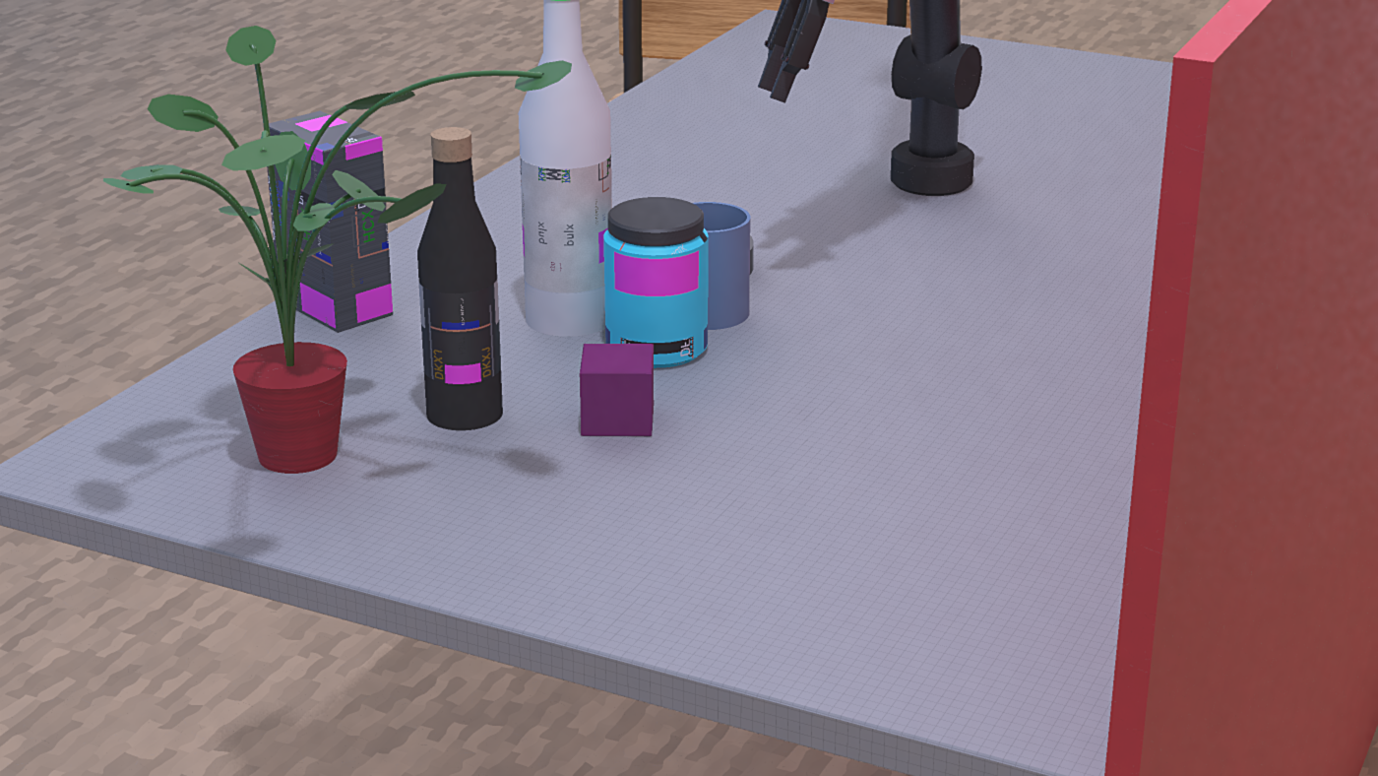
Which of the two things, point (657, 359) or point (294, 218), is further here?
point (657, 359)

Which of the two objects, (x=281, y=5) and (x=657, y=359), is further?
(x=281, y=5)

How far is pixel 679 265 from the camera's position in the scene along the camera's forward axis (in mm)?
1775

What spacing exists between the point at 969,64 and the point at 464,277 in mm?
695

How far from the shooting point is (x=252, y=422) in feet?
5.362

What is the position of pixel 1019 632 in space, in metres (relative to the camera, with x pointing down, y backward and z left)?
(0.160, -1.443, -0.216)

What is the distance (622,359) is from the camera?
169.8 centimetres

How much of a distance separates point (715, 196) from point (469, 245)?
0.566 metres

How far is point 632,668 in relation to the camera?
4.637ft

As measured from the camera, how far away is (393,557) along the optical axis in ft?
5.026

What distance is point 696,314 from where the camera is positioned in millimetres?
1805

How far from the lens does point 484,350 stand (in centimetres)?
169.0

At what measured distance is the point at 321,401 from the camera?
162.1 cm

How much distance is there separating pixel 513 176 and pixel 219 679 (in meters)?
0.799

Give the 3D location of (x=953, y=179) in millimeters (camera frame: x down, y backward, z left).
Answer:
(-205, -2173, -260)

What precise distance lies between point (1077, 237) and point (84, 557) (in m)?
1.477

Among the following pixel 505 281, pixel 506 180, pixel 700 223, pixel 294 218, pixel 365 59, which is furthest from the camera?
pixel 365 59
